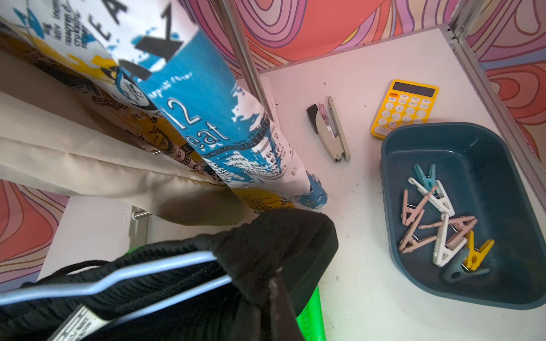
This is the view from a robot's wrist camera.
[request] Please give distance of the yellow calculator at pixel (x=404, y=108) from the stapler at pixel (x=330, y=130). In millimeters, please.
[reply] The direct distance between the yellow calculator at pixel (x=404, y=108) and the stapler at pixel (x=330, y=130) works out to 158 mm.
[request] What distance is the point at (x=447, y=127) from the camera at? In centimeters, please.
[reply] The point at (x=447, y=127) sits 32.4 cm from the camera.
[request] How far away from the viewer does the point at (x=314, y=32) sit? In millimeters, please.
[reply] Relative to the camera, the point at (x=314, y=32) sits at a depth of 521 mm.
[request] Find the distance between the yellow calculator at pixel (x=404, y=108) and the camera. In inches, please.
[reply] Along the camera's viewing axis, the yellow calculator at pixel (x=404, y=108) is 15.9 in out.
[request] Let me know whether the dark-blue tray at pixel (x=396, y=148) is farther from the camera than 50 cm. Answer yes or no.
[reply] no
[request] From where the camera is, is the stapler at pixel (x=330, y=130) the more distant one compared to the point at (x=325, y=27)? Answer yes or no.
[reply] no
